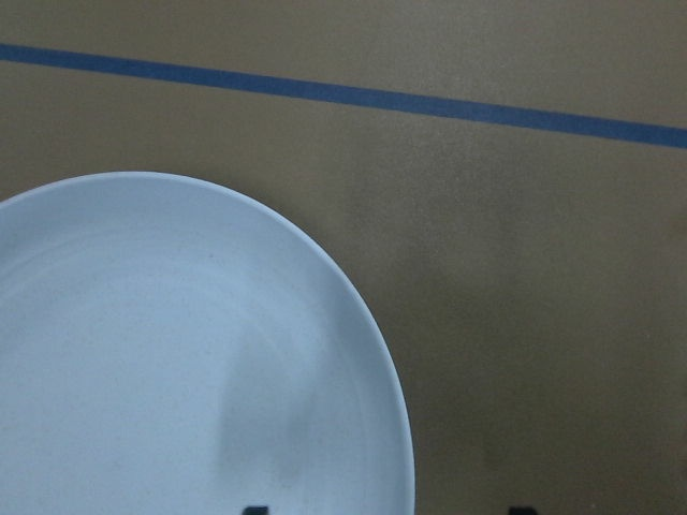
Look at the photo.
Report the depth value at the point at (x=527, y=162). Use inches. 8.8 inches
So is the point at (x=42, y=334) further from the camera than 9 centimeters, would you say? yep
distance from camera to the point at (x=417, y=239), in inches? 8.6 inches
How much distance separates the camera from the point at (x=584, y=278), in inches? 8.2 inches
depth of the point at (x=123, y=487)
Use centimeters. 19.1 centimeters
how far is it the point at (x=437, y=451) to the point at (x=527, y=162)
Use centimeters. 13.1 centimeters
